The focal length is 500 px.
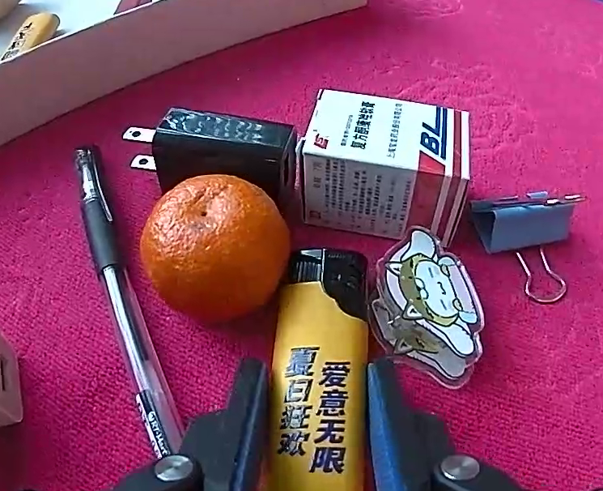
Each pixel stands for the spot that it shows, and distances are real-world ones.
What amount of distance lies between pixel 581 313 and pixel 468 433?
58 millimetres

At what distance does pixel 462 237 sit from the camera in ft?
0.517

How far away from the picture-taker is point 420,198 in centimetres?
14.0

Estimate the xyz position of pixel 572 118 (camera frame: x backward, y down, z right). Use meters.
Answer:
(-0.202, -0.059, 0.125)

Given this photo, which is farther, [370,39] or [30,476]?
[370,39]

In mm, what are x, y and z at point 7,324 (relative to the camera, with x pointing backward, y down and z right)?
(-138, 25, -94)

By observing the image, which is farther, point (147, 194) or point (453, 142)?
point (147, 194)

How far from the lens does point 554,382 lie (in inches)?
5.00

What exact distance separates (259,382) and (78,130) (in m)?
0.143

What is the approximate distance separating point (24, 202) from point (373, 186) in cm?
12.9

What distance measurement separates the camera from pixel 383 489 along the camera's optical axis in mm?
85

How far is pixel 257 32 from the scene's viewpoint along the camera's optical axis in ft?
0.764

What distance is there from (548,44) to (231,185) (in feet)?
0.714

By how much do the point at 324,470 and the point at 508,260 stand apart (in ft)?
0.301

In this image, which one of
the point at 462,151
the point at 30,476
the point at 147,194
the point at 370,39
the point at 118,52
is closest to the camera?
the point at 30,476

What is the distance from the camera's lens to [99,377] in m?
0.129

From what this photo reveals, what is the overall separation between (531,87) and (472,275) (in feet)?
0.404

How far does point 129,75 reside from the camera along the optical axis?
8.11 inches

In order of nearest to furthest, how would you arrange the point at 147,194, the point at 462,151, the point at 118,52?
the point at 462,151 → the point at 147,194 → the point at 118,52

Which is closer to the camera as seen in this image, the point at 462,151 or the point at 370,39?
the point at 462,151

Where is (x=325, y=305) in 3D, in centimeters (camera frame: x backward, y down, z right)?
(-12.7, 1.5, 0.6)

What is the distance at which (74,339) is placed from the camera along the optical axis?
136 millimetres

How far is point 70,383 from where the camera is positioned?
0.128 m
